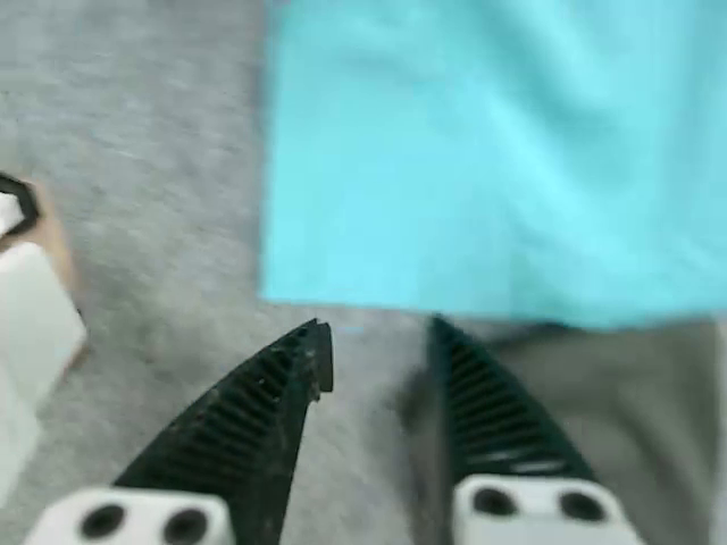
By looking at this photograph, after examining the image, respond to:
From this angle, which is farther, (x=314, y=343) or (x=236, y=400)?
(x=314, y=343)

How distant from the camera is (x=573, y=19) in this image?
18.6 centimetres

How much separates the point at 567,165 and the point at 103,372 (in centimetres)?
21.8

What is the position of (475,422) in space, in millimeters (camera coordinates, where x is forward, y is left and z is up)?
(94, -22, -29)

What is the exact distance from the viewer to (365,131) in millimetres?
198

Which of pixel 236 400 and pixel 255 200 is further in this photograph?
pixel 255 200

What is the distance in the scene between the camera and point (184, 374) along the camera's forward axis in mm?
235

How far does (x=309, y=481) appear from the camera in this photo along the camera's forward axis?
27.5cm

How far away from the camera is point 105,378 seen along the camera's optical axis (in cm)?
23.0

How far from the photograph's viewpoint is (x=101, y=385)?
0.231 metres

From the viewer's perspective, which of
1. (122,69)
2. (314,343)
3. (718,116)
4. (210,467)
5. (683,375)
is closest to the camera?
(210,467)

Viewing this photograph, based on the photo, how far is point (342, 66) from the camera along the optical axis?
7.36 inches

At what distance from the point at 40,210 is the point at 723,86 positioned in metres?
0.269

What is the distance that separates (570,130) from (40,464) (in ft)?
0.927

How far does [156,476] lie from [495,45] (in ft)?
0.575

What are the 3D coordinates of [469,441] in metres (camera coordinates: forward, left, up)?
(0.090, -0.020, -0.031)

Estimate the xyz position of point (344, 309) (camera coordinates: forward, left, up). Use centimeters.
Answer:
(23.1, 0.5, -2.0)

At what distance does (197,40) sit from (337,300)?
11.6 cm

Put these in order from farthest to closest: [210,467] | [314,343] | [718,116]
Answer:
[718,116], [314,343], [210,467]

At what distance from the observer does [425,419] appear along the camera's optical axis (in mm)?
259

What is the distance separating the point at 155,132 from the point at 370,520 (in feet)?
0.772

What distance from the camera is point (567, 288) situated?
23.9 centimetres

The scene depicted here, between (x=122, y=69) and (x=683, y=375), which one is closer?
(x=122, y=69)
